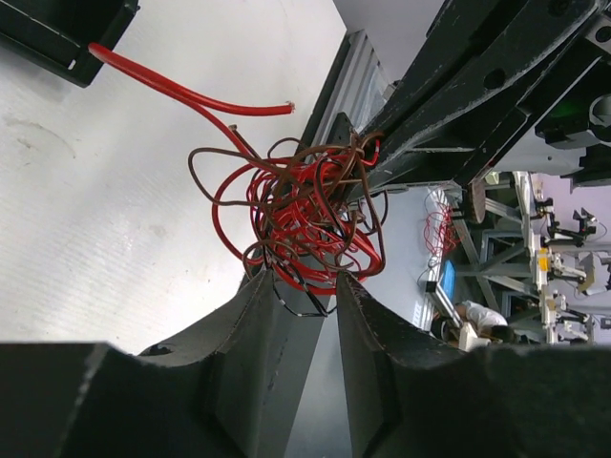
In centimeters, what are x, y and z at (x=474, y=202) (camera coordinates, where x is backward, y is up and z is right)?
(-202.8, 17.4, 90.8)

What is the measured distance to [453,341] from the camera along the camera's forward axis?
41.10 inches

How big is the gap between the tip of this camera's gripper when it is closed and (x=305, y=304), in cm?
36.9

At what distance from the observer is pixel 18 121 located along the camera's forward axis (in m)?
0.25

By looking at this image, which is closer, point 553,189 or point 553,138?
point 553,138

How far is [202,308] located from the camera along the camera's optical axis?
14.84 inches

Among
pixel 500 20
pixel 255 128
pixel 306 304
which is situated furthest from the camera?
pixel 306 304

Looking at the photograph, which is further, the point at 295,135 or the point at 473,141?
the point at 295,135

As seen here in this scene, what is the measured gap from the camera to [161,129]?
0.34m

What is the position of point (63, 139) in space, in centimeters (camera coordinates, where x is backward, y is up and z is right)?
(-27.7, 7.1, -18.2)

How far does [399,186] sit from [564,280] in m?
4.23

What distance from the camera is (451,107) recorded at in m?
0.17

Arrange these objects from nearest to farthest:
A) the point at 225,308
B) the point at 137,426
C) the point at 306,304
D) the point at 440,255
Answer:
the point at 137,426 → the point at 225,308 → the point at 306,304 → the point at 440,255

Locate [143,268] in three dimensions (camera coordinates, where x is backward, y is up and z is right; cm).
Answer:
(-32.6, -3.0, -14.3)

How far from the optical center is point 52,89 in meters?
0.27

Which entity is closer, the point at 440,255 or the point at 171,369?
the point at 171,369

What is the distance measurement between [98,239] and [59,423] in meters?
0.30

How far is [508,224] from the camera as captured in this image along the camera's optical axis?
3.76 meters

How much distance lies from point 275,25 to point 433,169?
1.252 feet

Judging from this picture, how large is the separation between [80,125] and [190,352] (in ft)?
0.94

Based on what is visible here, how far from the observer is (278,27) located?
0.49m

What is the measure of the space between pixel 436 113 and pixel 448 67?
22mm

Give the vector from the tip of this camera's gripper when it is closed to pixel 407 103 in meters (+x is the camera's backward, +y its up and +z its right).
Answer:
(-0.021, 0.077, 0.047)

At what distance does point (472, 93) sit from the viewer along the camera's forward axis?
0.534 ft

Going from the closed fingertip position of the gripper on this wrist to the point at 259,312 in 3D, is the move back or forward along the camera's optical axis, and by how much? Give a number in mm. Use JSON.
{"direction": "back", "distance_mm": 42}

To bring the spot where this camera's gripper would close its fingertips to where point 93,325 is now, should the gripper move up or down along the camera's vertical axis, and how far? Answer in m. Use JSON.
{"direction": "down", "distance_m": 0.054}

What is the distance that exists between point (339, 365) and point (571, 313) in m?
4.26
